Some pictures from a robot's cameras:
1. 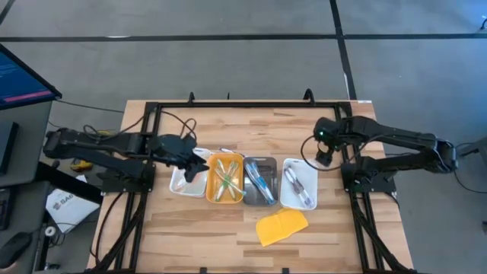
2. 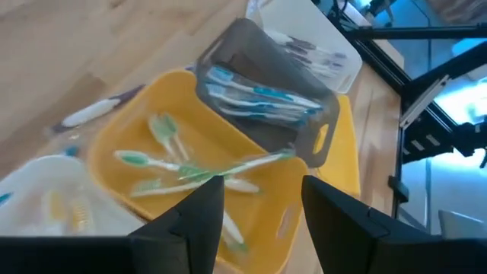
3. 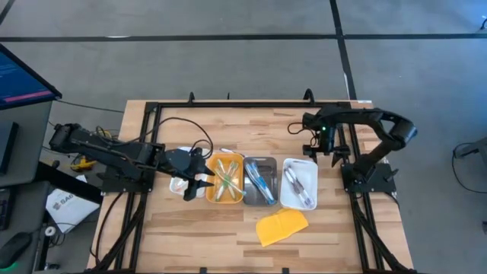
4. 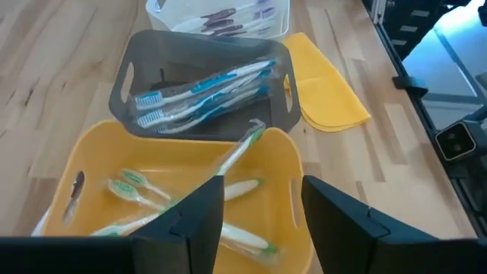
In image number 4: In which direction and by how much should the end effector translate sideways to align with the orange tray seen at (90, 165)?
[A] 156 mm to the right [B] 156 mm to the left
[B]
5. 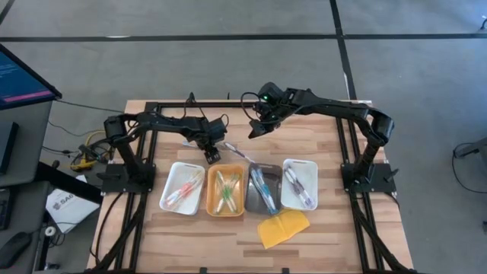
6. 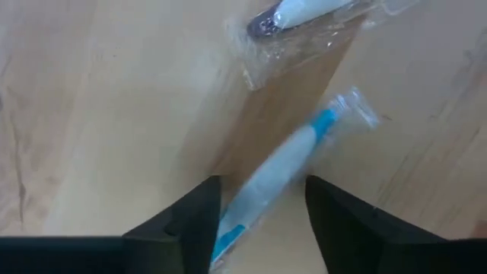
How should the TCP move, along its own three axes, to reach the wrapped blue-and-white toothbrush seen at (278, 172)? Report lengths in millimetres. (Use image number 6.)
4 mm to the right; 8 mm up; 4 mm back
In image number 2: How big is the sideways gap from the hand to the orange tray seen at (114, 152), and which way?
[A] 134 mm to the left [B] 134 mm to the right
[A]
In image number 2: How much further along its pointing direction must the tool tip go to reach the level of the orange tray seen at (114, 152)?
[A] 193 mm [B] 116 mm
[B]
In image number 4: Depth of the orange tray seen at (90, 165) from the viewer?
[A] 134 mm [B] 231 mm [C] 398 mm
[B]
